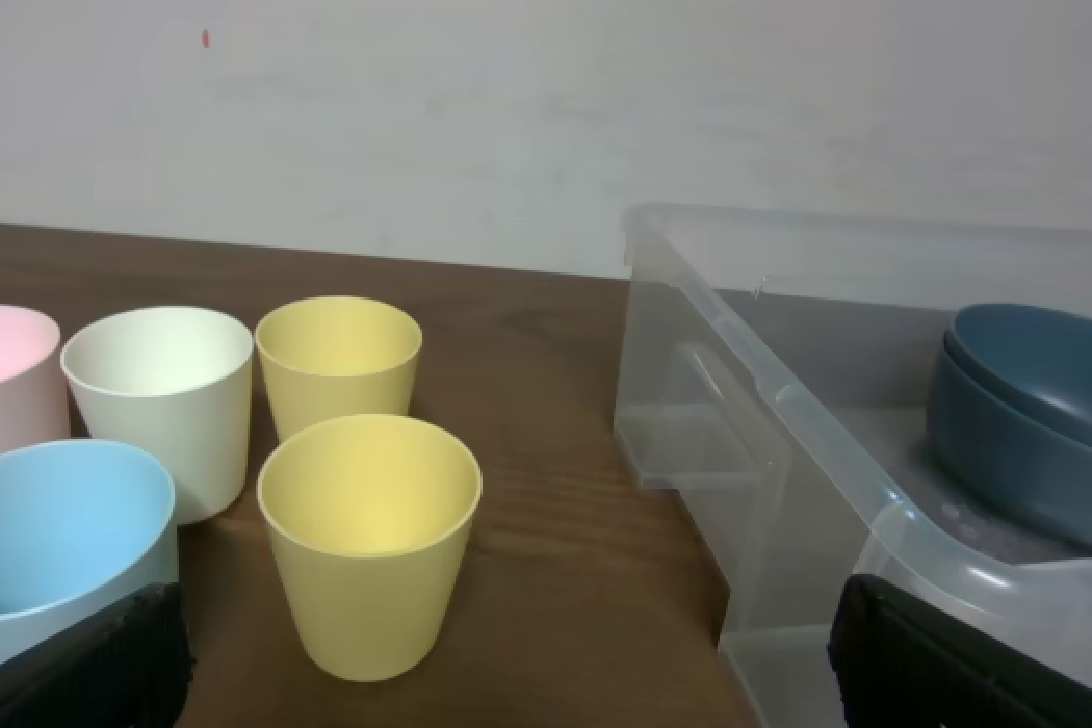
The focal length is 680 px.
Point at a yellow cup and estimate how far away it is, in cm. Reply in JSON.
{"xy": [371, 485], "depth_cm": 27.3}
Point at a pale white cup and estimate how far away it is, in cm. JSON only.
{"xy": [157, 362], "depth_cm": 32.5}
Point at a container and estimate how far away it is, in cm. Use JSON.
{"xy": [791, 308], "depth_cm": 40.9}
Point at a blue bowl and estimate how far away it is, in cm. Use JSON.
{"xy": [1082, 496], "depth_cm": 33.4}
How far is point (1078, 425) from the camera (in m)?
0.323
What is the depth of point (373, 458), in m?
0.269
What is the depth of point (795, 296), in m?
0.404
